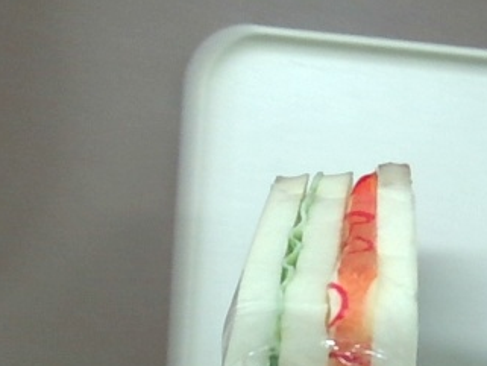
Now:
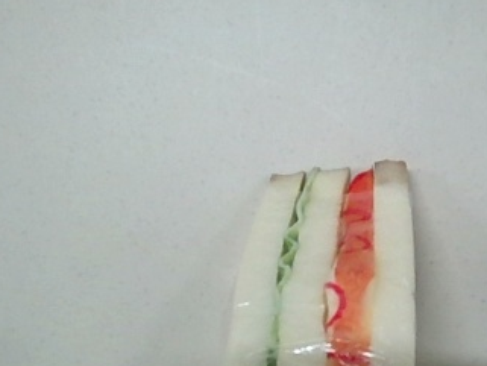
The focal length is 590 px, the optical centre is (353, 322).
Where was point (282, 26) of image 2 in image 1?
[481, 150]
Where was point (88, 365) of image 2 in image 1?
hidden
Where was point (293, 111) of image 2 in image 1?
[481, 202]
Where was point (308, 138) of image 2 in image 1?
out of view
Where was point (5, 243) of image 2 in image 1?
hidden
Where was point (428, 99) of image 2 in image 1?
out of view
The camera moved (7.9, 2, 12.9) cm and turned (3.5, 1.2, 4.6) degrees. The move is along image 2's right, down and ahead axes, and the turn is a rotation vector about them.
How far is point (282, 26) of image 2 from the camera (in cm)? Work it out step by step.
Same point in image 1: (481, 150)
Lens distortion: small
Corrected for the turn = (481, 150) rotated by (-3.5, -1.2, -4.6) degrees = (454, 180)
Parallax in x = 454 - 282 = 172 px
Pixels from centre = 454 - 353 = 101 px
Depth = (focal length · move right - pixels from centre · move ahead) / parallax = (590 · 7.9 - 101 · 12.9) / 172 = (4661 - 1302.9) / 172 = 3358.1 / 172 = 19.5 cm
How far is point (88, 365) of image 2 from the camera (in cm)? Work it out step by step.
Same point in image 1: hidden, so can't triangulate
Depth by eye ≈ 21.4 cm
